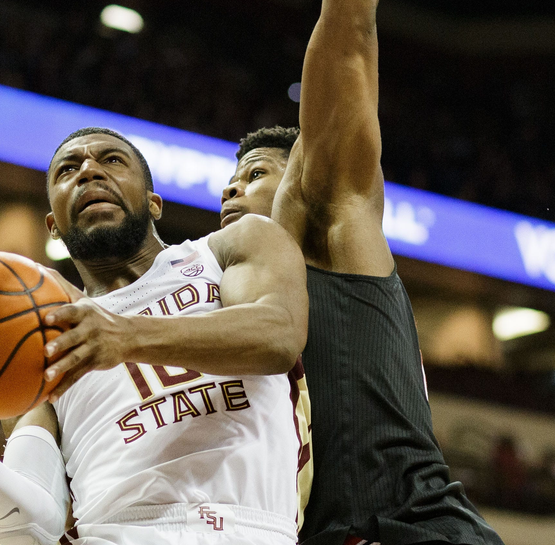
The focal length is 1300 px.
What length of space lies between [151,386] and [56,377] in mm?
506

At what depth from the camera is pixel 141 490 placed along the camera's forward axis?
2.59 metres

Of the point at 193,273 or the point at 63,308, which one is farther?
the point at 193,273

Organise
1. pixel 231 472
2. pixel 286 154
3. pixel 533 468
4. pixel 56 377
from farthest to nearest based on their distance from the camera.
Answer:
pixel 533 468, pixel 286 154, pixel 231 472, pixel 56 377

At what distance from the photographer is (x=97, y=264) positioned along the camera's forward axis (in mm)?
2965

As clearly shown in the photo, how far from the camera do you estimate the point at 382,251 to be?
3.02m

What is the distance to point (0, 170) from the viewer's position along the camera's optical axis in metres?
13.9

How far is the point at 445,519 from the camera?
2.86 meters

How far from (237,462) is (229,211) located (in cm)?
90

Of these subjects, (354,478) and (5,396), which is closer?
(5,396)

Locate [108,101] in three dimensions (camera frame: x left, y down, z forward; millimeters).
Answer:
(1957, -1983, 14924)

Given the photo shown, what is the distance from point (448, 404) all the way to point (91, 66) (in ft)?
20.9

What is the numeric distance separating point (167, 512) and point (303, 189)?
2.77 feet

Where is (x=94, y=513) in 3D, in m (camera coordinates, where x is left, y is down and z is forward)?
(0.37, 0.48, 2.63)

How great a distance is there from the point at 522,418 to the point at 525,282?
5.74ft

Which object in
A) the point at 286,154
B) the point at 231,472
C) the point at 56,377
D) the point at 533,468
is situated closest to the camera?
the point at 56,377

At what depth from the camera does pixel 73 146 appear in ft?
9.77

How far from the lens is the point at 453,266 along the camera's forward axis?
16.3m

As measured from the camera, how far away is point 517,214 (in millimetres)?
17266

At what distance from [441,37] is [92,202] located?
19724 mm

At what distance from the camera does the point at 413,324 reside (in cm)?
315

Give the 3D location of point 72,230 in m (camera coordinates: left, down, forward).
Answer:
(0.46, -0.10, 2.92)

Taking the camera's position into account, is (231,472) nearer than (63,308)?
No
